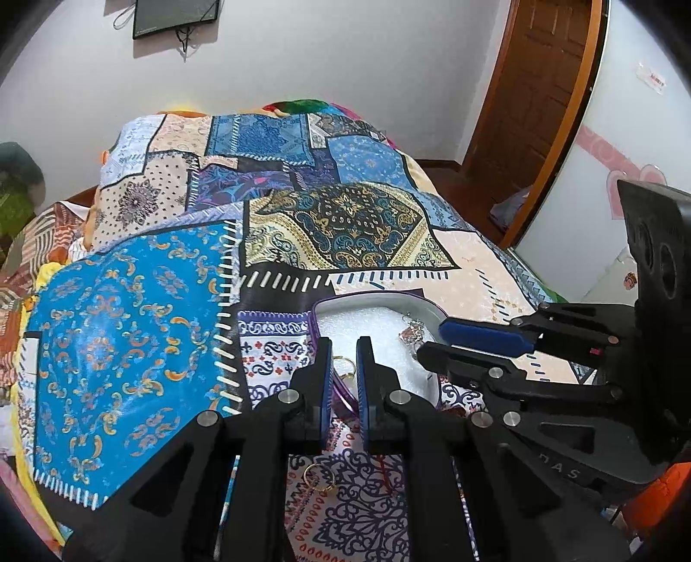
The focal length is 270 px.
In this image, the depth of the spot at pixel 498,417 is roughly 2.4 inches.
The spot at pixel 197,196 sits 16.2 inches from the camera.
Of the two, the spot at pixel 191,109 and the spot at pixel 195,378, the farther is the spot at pixel 191,109.
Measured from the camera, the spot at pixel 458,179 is 76.2 inches away.
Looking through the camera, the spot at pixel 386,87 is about 51.1 inches away.
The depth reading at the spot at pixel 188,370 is 5.8 inches.
